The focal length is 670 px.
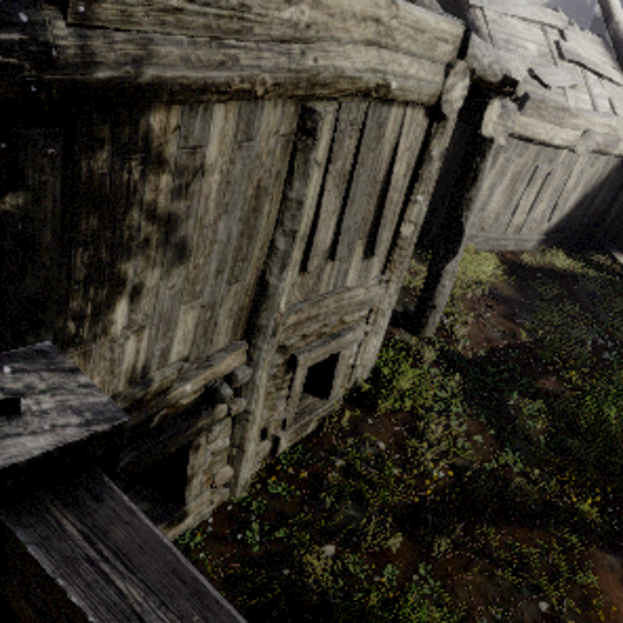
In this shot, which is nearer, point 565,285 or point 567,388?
point 567,388

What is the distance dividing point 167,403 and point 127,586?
174 inches

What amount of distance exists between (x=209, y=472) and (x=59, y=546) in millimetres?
5609

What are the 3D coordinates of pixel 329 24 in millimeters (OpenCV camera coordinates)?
(148, -2085, 4797)

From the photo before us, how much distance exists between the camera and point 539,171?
42.4 feet

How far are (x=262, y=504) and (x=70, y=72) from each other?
16.7ft

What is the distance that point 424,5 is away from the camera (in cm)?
634

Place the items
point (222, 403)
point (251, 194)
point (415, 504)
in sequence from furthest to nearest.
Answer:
point (415, 504), point (222, 403), point (251, 194)

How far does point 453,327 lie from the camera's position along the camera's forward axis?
35.8ft

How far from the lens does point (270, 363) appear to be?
651 centimetres

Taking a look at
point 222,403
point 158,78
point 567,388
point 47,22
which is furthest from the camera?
point 567,388

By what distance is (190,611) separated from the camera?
1226 millimetres

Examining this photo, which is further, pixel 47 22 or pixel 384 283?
pixel 384 283

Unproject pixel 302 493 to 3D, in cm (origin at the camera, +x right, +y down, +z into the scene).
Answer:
(-5, 197, 761)

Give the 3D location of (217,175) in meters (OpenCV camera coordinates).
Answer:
(-0.60, -0.93, 4.68)

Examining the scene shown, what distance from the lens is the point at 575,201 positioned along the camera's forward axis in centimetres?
1421

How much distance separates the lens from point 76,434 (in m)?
1.36

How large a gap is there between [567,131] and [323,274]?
8265 mm

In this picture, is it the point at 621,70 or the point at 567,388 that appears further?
the point at 621,70

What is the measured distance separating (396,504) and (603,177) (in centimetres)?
990

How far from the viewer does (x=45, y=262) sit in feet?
12.3

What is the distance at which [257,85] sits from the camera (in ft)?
14.5

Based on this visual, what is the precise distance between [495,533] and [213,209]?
206 inches
